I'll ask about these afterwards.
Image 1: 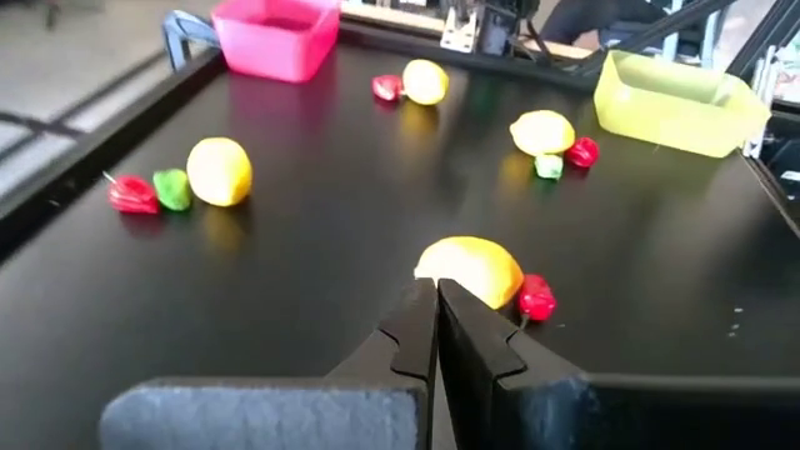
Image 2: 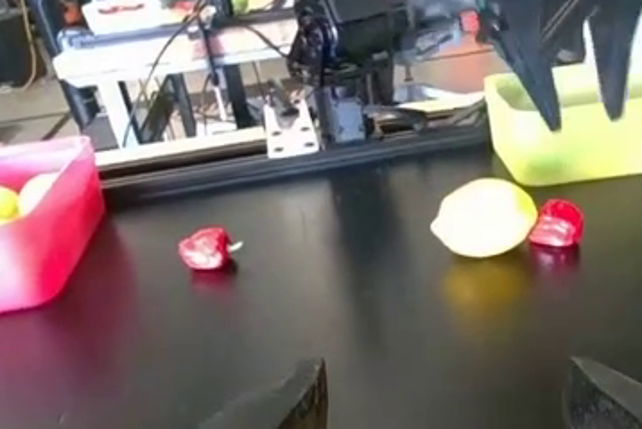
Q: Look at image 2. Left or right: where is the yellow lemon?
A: Right
